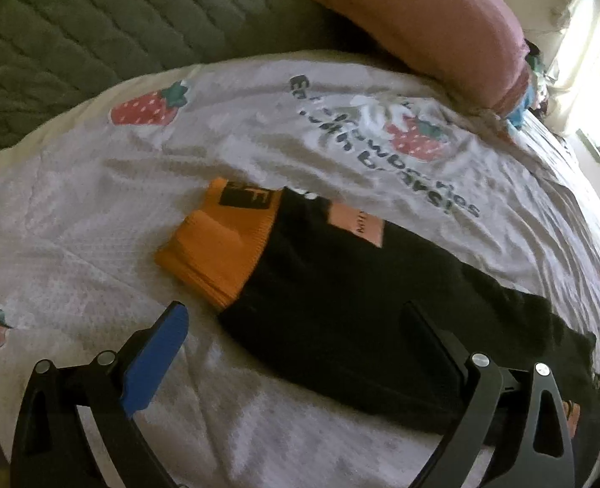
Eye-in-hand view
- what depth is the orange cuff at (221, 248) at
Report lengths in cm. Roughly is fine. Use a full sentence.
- The range from the camera to the orange cuff at (221, 248) is 14 cm.
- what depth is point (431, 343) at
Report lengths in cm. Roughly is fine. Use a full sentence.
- The range from the camera to point (431, 343) is 8 cm.
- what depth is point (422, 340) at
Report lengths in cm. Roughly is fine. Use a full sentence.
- The range from the camera to point (422, 340) is 9 cm.
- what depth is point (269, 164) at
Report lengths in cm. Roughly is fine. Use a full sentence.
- The range from the camera to point (269, 164) is 19 cm.
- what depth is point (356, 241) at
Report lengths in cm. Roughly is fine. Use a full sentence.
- The range from the camera to point (356, 241) is 17 cm.
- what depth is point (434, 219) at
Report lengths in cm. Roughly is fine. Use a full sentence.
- The range from the camera to point (434, 219) is 21 cm.
